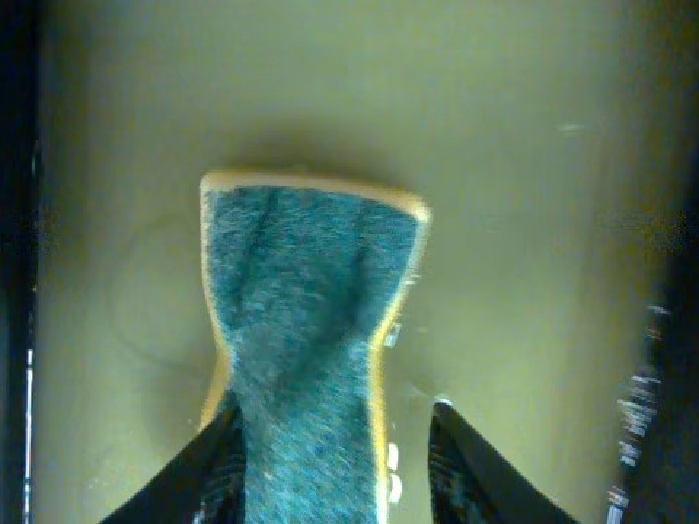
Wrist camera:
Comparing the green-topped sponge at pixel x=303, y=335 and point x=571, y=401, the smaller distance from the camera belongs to the green-topped sponge at pixel x=303, y=335.
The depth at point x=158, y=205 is 5in.
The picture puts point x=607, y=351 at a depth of 6in.
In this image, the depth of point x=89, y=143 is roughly 5in.
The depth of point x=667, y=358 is 5in.
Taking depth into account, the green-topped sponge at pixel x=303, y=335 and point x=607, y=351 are 4in apart.
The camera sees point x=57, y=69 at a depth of 5in.
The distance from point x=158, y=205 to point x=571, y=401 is 5in.
